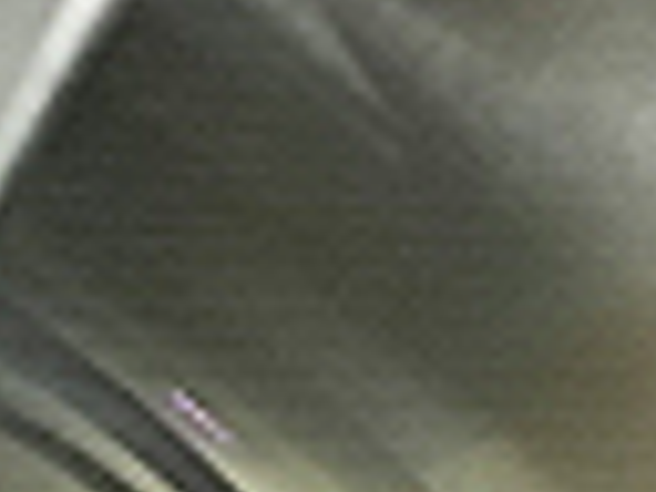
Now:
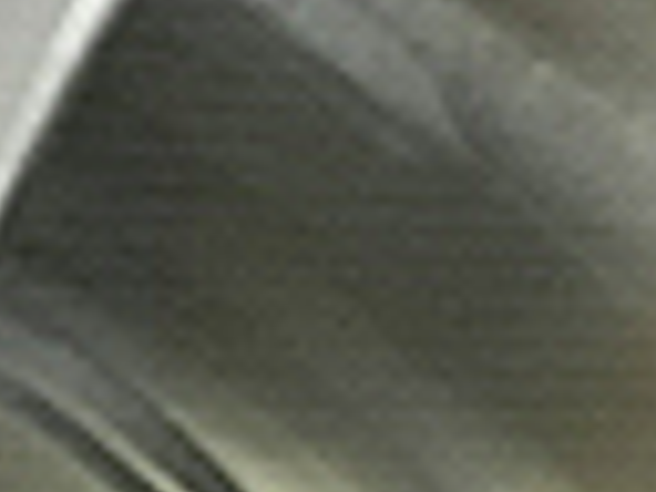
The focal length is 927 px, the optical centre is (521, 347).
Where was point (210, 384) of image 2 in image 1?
[213, 391]
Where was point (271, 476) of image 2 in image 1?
[261, 475]
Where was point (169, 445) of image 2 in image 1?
[159, 450]
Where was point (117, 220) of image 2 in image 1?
[123, 234]
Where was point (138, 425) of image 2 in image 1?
[140, 434]
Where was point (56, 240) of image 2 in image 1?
[59, 257]
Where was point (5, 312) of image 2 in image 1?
[6, 331]
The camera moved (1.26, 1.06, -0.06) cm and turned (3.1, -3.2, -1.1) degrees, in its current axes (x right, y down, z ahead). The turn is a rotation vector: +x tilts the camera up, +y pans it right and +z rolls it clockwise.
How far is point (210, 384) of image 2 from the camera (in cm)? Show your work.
Match in image 1: (213, 391)
Lens distortion: small
Without the rotation = (213, 391) rotated by (-3.1, 3.2, 1.1) degrees = (267, 435)
Shift in x = 267 - 210 = 57 px
Pixels from centre = 267 - 521 = -254 px
Depth = (focal length * move right - pixels from centre * move ahead) / shift = (927 * 1.26 - (-254) * (-0.06)) / 57 = (1168.02 - 15.24) / 57 = 1152.78 / 57 = 20.2 cm
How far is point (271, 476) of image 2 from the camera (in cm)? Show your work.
Match in image 1: (261, 475)
Lens distortion: small
Without the rotation = (261, 475) rotated by (-3.1, 3.2, 1.1) degrees = (311, 520)
Shift in y = 520 - 476 = 44 px
Pixels from centre = 520 - 347 = 173 px
Depth = (focal length * move down - pixels from centre * move ahead) / shift = (927 * 1.06 - 173 * (-0.06)) / 44 = (982.62 - (-10.38)) / 44 = 993 / 44 = 22.6 cm
